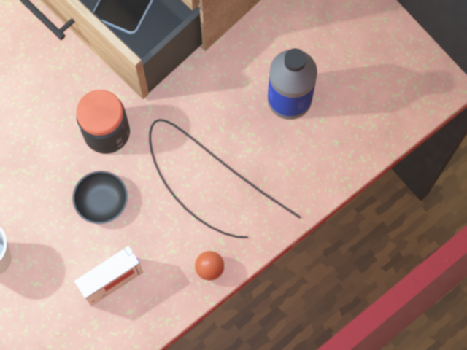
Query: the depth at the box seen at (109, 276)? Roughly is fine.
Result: 1.5m.
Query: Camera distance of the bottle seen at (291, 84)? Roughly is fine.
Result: 1.5m.
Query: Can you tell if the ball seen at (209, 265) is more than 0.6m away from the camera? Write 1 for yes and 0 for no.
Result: 1
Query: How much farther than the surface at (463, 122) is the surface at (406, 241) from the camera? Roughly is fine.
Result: 0.4m.
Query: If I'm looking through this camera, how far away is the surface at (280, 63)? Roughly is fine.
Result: 1.5m.
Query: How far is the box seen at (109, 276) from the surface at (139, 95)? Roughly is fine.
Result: 0.3m.
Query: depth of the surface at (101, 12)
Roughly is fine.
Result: 1.7m.
